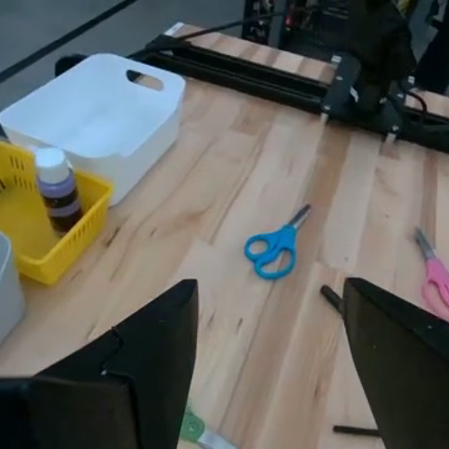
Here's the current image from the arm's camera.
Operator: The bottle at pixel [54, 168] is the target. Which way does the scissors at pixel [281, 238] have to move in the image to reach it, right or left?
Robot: Left.
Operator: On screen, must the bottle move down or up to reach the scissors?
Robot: Down.
